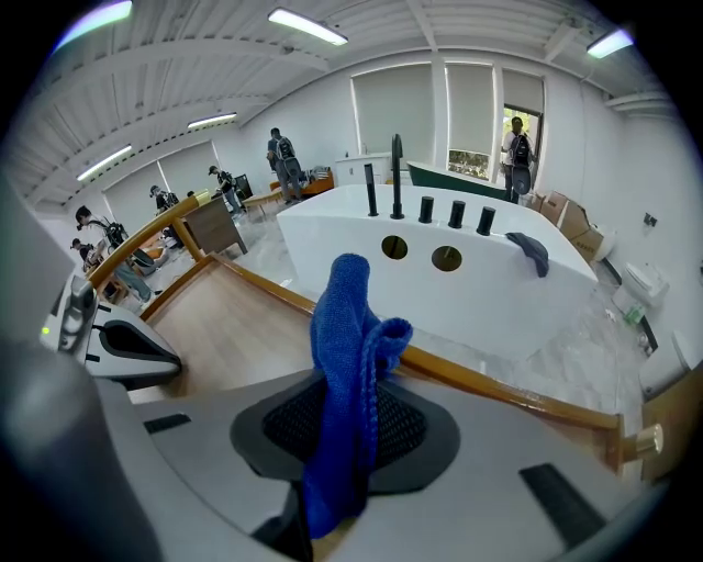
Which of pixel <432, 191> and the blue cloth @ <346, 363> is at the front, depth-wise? blue cloth @ <346, 363>
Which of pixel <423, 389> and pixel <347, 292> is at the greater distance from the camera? pixel <347, 292>
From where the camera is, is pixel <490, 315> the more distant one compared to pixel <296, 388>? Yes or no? Yes
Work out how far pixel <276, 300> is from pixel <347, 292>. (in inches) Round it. 4
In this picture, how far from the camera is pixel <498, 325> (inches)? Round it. 22
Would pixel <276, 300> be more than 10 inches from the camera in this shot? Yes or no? No
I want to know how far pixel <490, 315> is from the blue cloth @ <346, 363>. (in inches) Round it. 30
